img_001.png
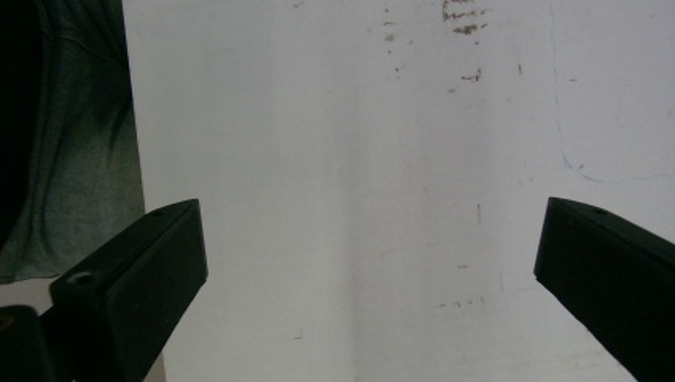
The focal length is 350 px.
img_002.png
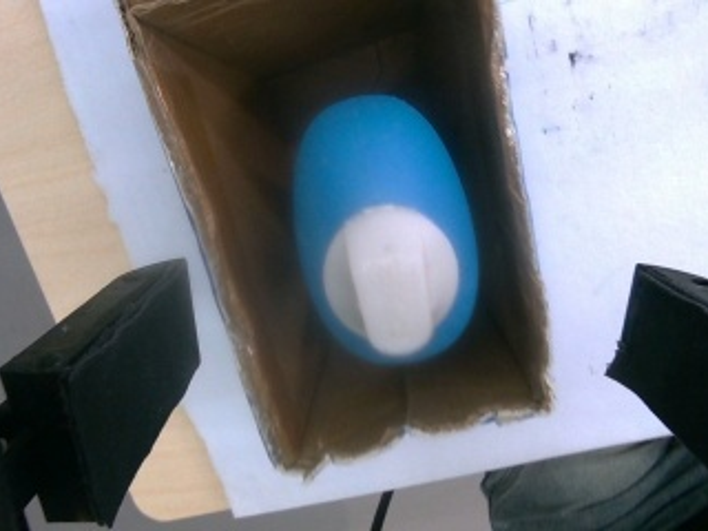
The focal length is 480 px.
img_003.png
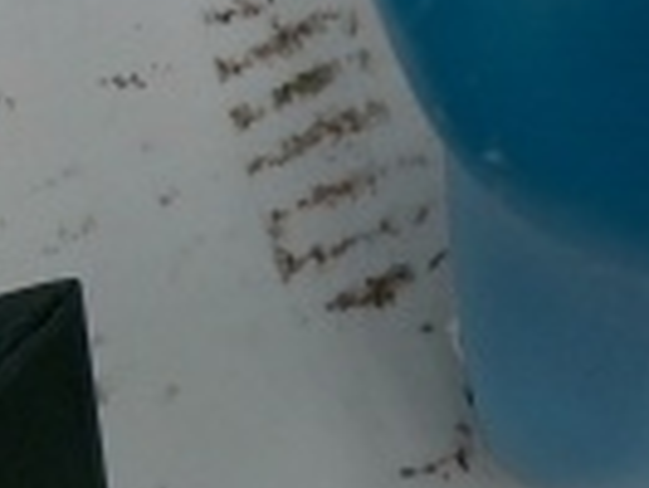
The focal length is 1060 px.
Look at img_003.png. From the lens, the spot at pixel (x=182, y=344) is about 20 cm away.
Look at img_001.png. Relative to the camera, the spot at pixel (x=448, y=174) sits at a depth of 25 cm.
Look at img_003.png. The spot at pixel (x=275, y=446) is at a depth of 19 cm.
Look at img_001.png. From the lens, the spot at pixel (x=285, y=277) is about 25 cm away.
